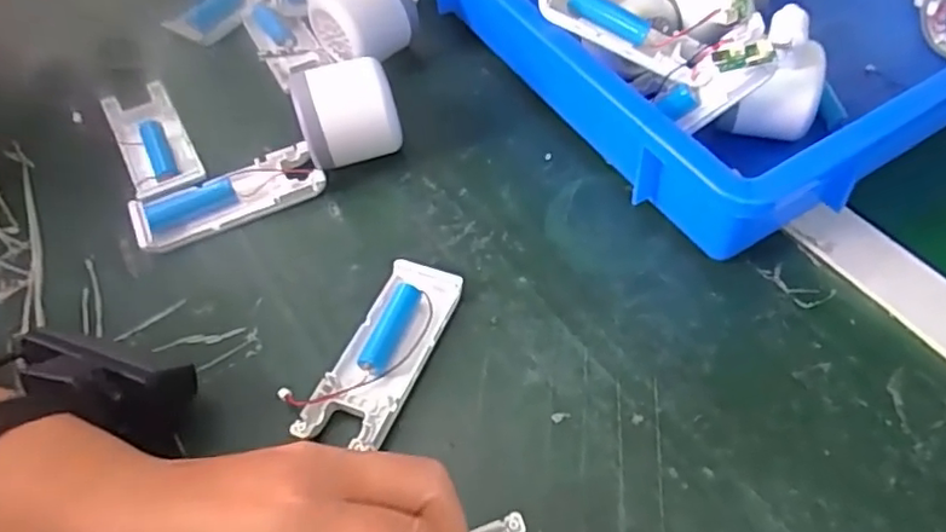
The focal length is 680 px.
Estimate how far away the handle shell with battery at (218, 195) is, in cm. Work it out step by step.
Endpoints: (134, 234), (321, 169)
Real size ≈ 11.7 cm
Size in pixels = √((321 - 134)² + (234 - 169)²) = 198 px
Depth = focal length · real size / size in pixels = 680 · 11.7 / 198 = 40.2 cm
